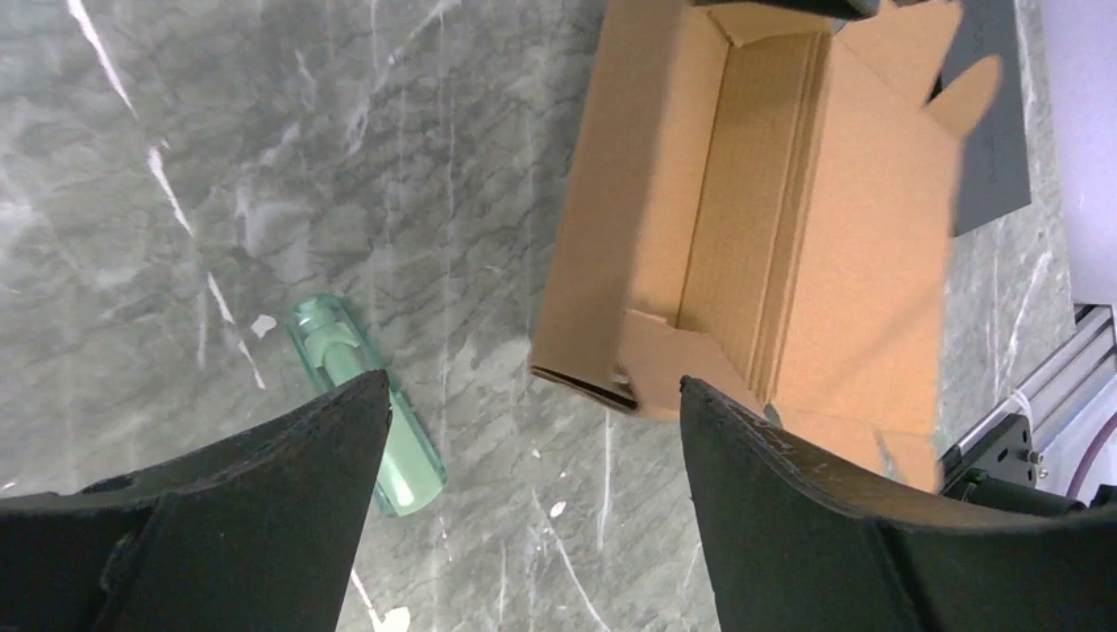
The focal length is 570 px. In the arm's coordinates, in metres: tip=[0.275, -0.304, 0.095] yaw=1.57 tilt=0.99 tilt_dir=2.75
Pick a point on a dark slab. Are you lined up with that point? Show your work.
Dark slab: at (995, 159)
Going straight down, the gripper lands at: (432, 362)
Offset right in the picture ≈ 0.363 m
Offset up in the picture ≈ 0.125 m
Picture right, in the arm's axes = (cos(yaw), sin(yaw)) = (cos(1.57), sin(1.57)) = (0.001, 1.000)
Picture up, in the arm's axes = (-sin(yaw), cos(yaw)) = (-1.000, 0.001)
Move = offset right · picture right + offset up · picture up = 0.363 · (0.001, 1.000) + 0.125 · (-1.000, 0.001) = (-0.125, 0.363) m
New position = tip + move = (0.275, -0.304) + (-0.125, 0.363) = (0.150, 0.059) m
Distance to move = √((-0.125)² + 0.363²) = 0.384 m
Lined up (within 0.02 m)? 0.384 ≥ 0.02, so no
